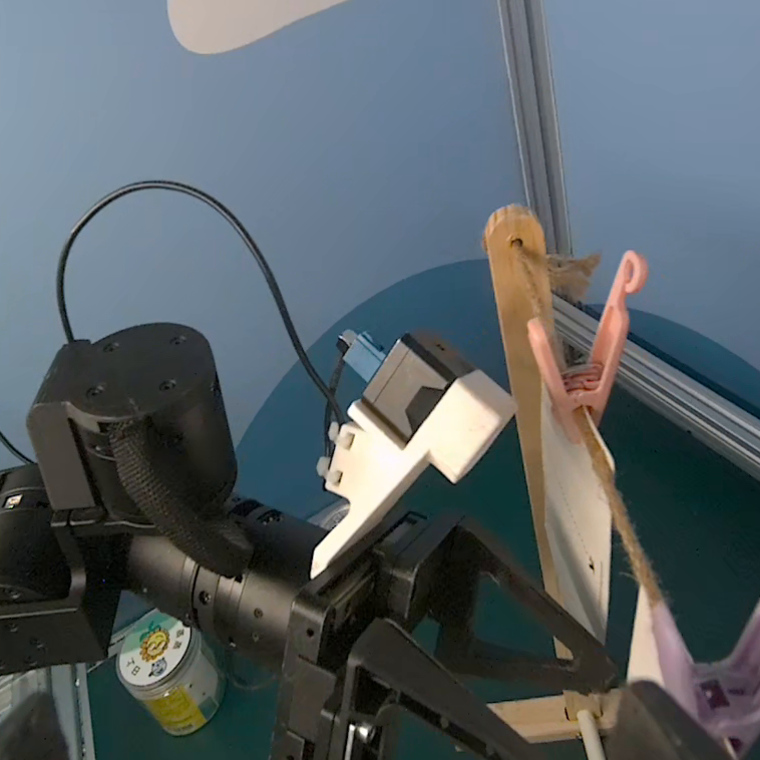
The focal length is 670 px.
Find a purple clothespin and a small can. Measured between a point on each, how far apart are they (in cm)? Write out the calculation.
Purple clothespin: at (733, 694), depth ~ 15.8 cm
Small can: at (171, 677), depth ~ 63.6 cm
Difference across the image ~ 31.9 cm
Depth difference = 63.6 - 15.8 = 47.8 cm
Total distance = sqrt(difference across the image**2 + depth difference**2) = sqrt(31.9**2 + 47.8**2) = 57.5 cm
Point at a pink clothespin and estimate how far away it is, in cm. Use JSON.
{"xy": [613, 334], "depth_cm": 23.9}
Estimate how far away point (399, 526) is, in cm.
28.3
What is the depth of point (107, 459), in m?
0.25
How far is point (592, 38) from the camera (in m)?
0.65
